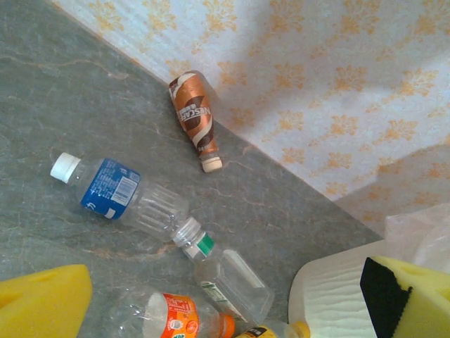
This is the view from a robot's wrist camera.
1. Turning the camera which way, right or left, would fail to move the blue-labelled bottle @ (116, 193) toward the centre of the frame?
right
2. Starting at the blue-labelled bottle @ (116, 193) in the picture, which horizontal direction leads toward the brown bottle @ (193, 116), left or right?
right
